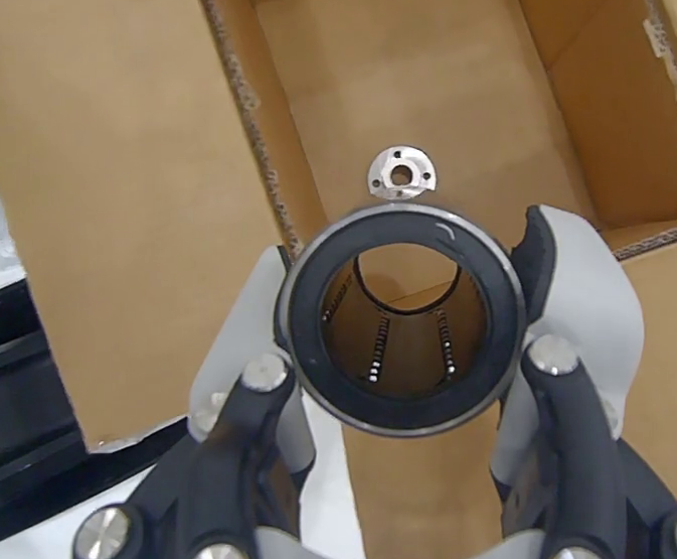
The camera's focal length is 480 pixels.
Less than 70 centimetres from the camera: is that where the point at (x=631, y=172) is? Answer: Yes
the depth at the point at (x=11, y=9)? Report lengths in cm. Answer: Around 25 centimetres
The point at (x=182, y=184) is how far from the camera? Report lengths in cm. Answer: Around 25 centimetres
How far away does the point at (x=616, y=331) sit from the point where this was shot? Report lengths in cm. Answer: Around 8 centimetres
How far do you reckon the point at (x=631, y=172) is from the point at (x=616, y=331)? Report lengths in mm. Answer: Around 277 millimetres
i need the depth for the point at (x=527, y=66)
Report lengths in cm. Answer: Around 38 centimetres
